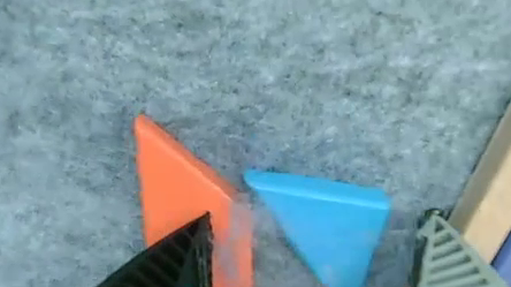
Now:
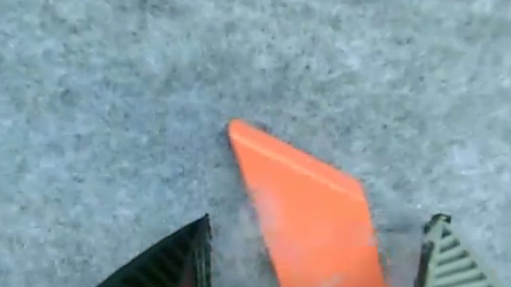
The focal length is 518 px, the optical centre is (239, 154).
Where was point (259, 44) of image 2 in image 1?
[94, 90]
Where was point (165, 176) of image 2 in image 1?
[19, 213]
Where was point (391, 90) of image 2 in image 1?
[224, 134]
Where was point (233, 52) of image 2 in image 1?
[70, 97]
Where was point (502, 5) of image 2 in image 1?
[314, 57]
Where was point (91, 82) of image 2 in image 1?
out of view
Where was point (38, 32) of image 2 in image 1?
out of view
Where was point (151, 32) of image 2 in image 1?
out of view
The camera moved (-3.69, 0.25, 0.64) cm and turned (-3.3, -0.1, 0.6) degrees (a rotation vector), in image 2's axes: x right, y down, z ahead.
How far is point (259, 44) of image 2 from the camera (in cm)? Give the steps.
Match in image 1: (94, 90)
Lens distortion: small
With the camera's turn undone = (94, 90) rotated by (3.3, 0.1, -0.6) degrees = (93, 61)
Disparity in x = 93 - 259 = -166 px
Pixels from centre = 93 - 239 = -146 px
Depth = (focal length · move right - pixels from centre · move ahead) / disparity = (518 · (-3.69) - (-146) · 0.64) / (-166) = (-1911.42 - (-93.44)) / (-166) = -1817.98 / (-166) = 11.0 cm
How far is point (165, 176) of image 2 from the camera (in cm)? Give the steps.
Match in image 1: (19, 213)
Lens distortion: small
With the camera's turn undone = (19, 213) rotated by (3.3, 0.1, -0.6) degrees = (22, 185)
Disparity in x = 22 - 165 = -143 px
Pixels from centre = 22 - 239 = -217 px
Depth = (focal length · move right - pixels from centre · move ahead) / disparity = (518 · (-3.69) - (-217) · 0.64) / (-143) = (-1911.42 - (-138.88)) / (-143) = -1772.54 / (-143) = 12.4 cm
